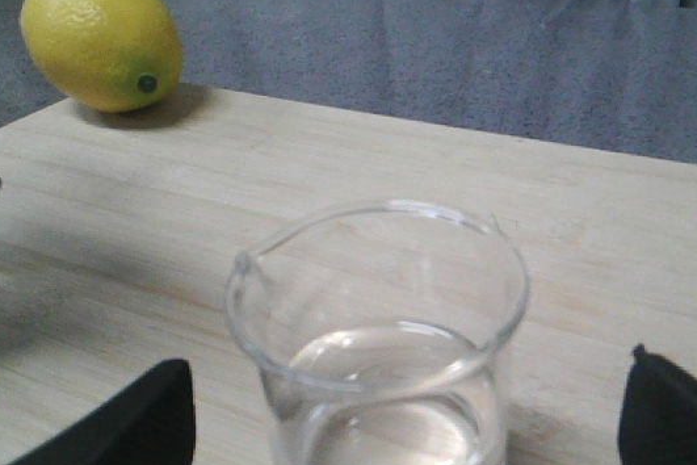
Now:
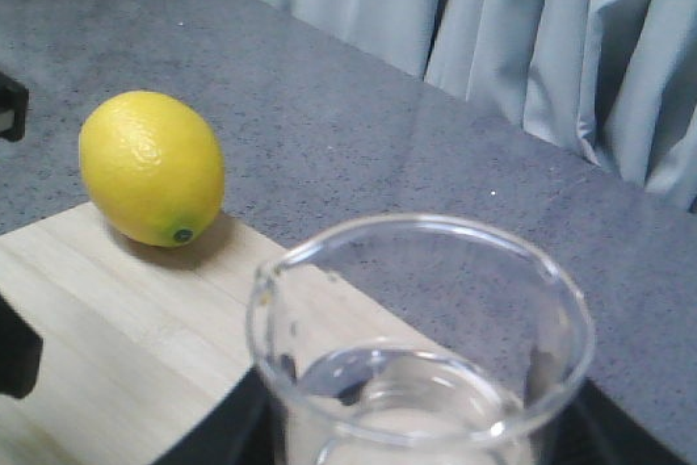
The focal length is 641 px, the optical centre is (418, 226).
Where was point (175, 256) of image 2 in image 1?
[151, 120]
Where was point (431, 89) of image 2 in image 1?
out of view
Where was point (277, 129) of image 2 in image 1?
[239, 36]
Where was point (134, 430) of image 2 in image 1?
[137, 236]
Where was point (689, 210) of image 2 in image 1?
[681, 4]
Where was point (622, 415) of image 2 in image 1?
on the gripper
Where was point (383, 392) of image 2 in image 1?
out of view
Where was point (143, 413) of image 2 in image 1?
[144, 223]
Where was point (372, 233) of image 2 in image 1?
moved
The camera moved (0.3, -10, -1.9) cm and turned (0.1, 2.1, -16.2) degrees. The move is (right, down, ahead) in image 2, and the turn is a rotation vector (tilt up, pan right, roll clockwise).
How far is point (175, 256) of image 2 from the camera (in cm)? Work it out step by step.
In image 1: (151, 120)
Lens distortion: small
Without the rotation = (151, 120) rotated by (-0.1, -2.1, 16.2) degrees = (164, 45)
Disparity in y = 45 - 256 = -211 px
Pixels from centre = 45 - 226 = -181 px
Depth = (focal length * move down - pixels from centre * move ahead) / disparity = (641 * (-10) - (-181) * (-1.9)) / (-211) = (-6410 - 343.9) / (-211) = -6753.9 / (-211) = 32.0 cm
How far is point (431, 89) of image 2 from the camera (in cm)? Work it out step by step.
In image 1: out of view, so can't triangulate
Estimated depth ≈ 63.9 cm
